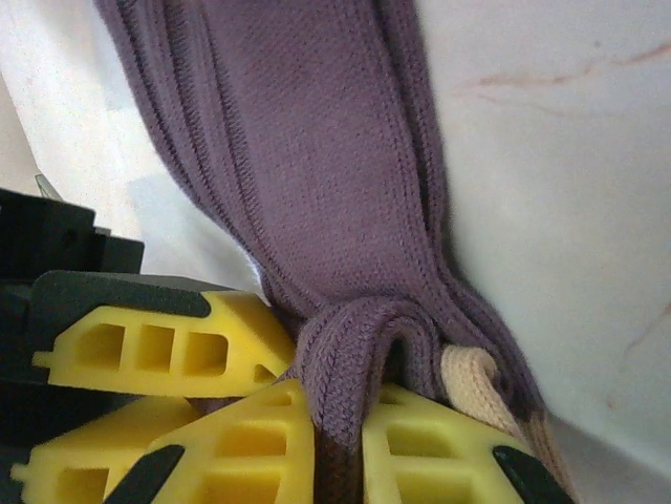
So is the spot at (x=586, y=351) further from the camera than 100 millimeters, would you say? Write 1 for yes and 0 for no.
0
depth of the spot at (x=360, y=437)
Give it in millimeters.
68 millimeters
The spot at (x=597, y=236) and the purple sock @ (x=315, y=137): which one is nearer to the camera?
The spot at (x=597, y=236)
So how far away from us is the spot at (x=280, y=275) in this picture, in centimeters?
10.6 centimeters
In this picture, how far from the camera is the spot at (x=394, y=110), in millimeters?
77 millimeters
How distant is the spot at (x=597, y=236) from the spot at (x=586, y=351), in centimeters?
2.1 centimeters
